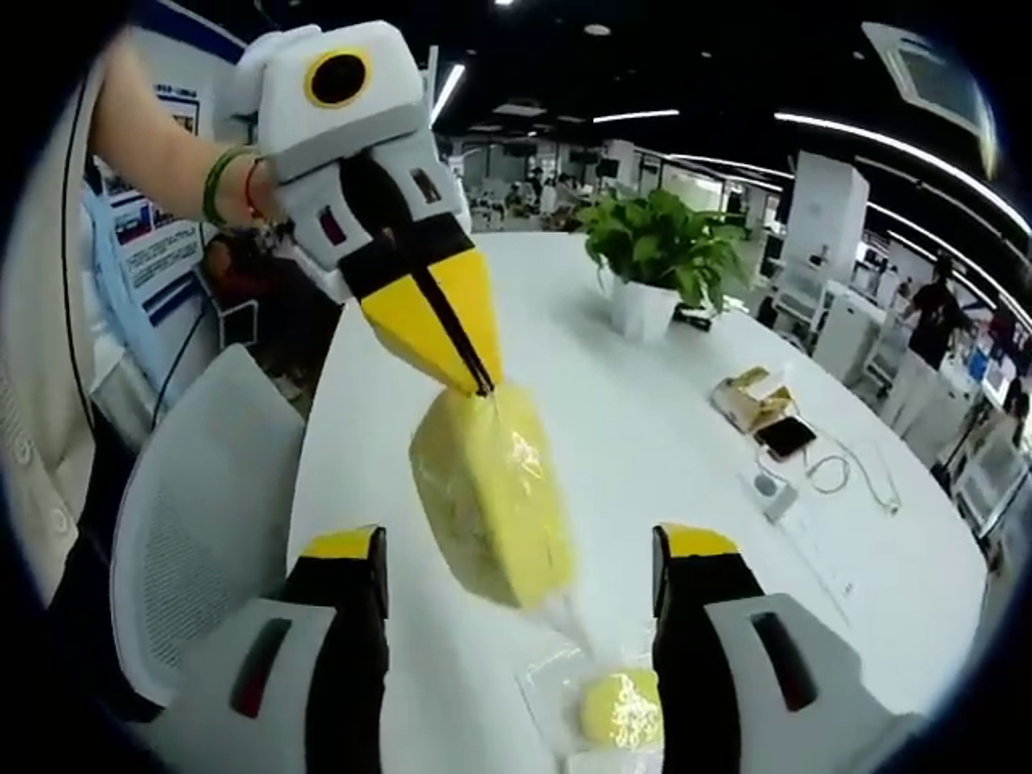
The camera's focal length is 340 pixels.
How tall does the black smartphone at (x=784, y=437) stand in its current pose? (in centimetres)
1.8 centimeters
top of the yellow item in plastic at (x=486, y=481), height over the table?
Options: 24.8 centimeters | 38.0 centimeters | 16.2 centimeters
24.8 centimeters
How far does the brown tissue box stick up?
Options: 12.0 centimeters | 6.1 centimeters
6.1 centimeters
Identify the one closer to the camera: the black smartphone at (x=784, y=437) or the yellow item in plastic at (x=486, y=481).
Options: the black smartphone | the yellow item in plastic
the yellow item in plastic
